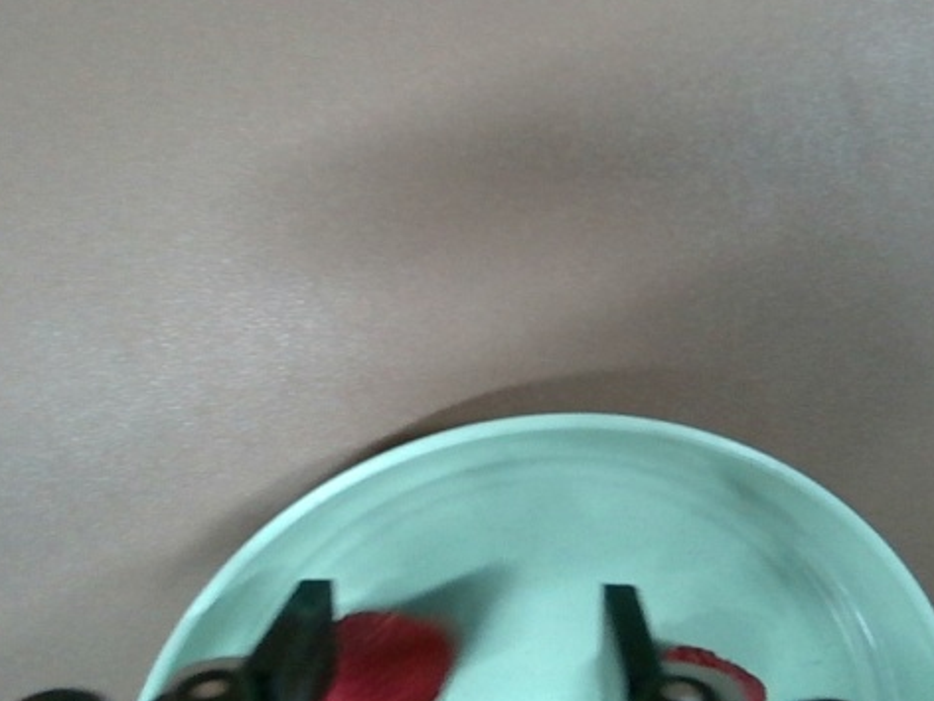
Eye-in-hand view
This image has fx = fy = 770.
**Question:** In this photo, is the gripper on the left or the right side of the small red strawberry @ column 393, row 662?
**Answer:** Right.

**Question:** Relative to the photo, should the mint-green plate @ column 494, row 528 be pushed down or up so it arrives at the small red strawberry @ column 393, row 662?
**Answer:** Down.

